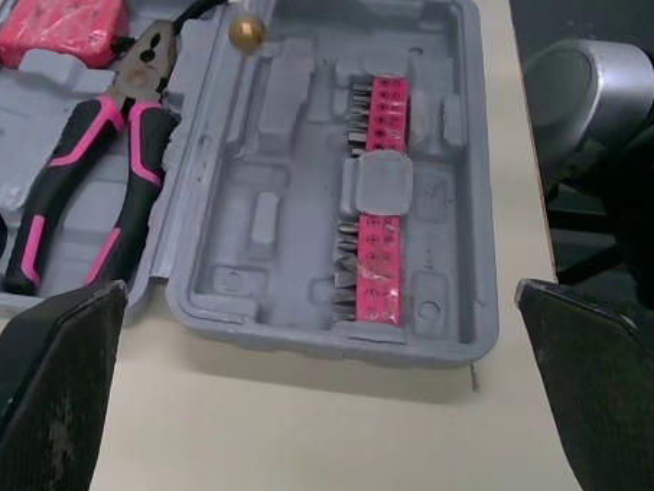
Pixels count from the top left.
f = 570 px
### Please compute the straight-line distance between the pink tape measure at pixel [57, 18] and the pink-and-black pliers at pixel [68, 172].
The real-world distance between the pink tape measure at pixel [57, 18] and the pink-and-black pliers at pixel [68, 172] is approximately 98 mm.

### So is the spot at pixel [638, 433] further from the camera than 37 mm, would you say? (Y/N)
Y

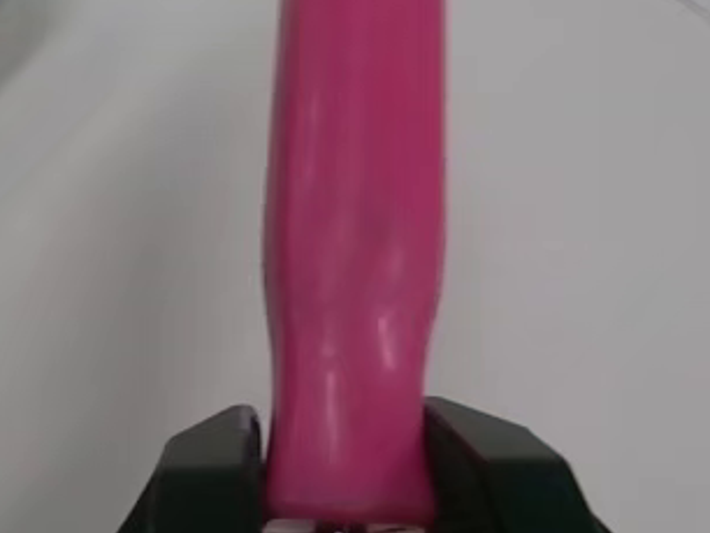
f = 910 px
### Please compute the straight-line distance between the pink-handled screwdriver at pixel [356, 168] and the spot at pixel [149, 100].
The real-world distance between the pink-handled screwdriver at pixel [356, 168] and the spot at pixel [149, 100] is approximately 107 mm.

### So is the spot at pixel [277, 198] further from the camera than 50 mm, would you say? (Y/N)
Y

